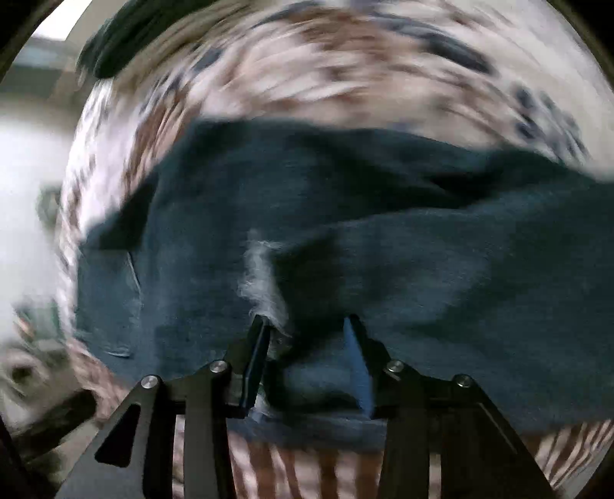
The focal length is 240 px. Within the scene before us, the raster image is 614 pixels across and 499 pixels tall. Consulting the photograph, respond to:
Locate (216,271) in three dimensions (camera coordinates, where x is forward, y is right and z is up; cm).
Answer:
(11.7, -4.7, -0.8)

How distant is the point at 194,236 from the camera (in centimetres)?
12.0

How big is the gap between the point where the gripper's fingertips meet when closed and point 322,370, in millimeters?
33

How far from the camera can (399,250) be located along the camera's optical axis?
0.323 ft

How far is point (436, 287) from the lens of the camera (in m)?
0.09

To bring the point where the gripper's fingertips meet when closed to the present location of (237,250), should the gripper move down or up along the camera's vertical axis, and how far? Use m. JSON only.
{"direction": "up", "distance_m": 0.040}

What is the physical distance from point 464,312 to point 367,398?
63mm

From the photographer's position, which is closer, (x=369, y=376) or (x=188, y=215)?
(x=369, y=376)

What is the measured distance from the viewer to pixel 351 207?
104mm

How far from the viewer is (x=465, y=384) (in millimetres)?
58

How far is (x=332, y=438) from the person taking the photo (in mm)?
96

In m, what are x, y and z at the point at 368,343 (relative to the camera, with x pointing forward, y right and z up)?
(0.088, 0.025, -0.035)

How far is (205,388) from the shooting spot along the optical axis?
60 mm

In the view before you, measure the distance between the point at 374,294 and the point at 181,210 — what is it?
0.11 meters

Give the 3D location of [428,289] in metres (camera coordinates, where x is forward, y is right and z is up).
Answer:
(0.095, 0.055, -0.014)

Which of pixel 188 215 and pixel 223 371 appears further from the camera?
pixel 188 215

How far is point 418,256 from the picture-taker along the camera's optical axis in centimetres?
9.7

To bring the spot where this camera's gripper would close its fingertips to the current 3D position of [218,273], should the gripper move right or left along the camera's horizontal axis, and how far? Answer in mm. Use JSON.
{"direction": "left", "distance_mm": 46}

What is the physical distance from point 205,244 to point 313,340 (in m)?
0.07

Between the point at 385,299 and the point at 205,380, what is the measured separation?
80mm

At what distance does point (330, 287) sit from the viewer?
4.12 inches

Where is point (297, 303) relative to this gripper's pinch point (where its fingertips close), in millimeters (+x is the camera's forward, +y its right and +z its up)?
(-25, -5, 16)

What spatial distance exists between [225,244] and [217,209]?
0.065 feet

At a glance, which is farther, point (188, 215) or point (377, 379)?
point (188, 215)

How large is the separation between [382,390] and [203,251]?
0.348 feet
